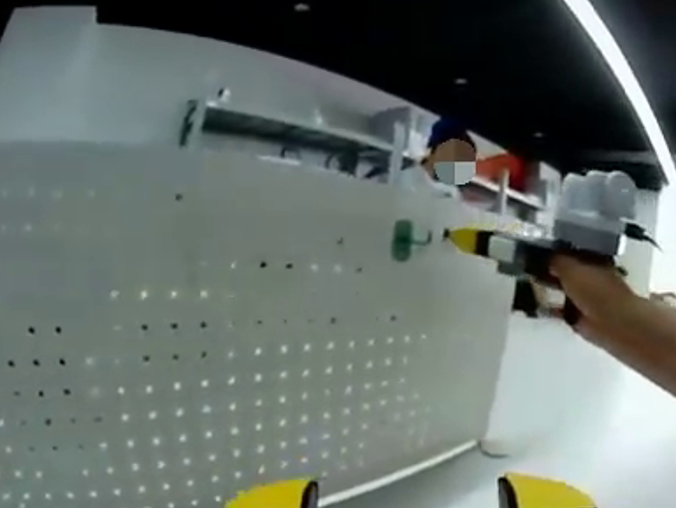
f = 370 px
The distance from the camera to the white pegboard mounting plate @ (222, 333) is 307 millimeters.
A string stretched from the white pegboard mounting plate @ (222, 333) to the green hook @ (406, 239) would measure 216 millimeters.
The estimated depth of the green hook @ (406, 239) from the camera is 404 millimeters.
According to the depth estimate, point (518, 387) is 795 millimeters from the camera.
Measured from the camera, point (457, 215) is 444 millimeters away.
